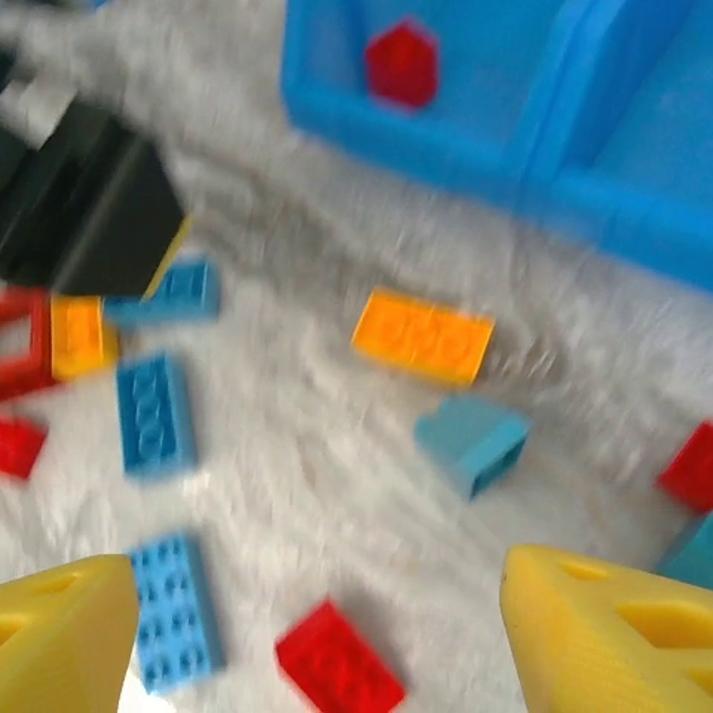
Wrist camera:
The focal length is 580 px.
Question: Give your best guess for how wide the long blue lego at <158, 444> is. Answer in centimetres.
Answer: That'd be about 3.6 centimetres.

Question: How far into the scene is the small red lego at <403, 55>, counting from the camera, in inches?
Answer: The depth is 13.8 inches.

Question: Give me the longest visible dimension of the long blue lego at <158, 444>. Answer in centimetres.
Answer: My estimate is 6.4 centimetres.

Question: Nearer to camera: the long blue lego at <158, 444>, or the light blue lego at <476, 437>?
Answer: Closer: the light blue lego

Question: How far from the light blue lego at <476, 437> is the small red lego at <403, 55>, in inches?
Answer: It's about 9.6 inches.

